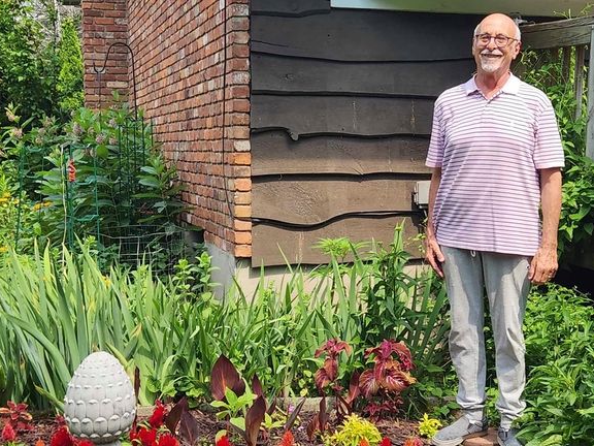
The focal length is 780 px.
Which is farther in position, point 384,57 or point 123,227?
point 123,227

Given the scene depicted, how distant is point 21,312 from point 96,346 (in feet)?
1.44

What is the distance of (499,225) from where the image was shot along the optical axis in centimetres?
302

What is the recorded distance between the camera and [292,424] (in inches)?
130

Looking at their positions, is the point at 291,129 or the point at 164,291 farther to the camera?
the point at 291,129

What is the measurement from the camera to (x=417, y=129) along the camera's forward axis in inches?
188

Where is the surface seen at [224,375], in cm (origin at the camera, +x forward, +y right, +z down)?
(325, -30, 63)

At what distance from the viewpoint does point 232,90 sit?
15.0ft

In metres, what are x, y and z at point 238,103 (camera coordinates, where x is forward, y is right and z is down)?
(4.55, -0.34, -0.69)

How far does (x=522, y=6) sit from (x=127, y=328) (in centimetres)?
304

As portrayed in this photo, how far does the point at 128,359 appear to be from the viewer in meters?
3.52

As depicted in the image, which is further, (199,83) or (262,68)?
(199,83)

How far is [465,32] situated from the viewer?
478 cm

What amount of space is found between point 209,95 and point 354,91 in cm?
103

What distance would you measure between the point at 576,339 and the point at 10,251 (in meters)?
2.67

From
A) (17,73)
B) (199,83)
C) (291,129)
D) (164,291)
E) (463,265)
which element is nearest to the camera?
(463,265)

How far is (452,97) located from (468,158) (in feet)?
0.93

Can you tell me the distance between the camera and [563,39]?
4.21 m

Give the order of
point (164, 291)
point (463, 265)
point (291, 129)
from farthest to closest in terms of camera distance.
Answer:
point (291, 129)
point (164, 291)
point (463, 265)

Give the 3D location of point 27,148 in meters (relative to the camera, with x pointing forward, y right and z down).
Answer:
(7.24, -2.45, -0.68)

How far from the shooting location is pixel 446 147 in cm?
315

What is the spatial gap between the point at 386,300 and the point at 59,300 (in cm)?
147

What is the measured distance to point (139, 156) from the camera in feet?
21.7
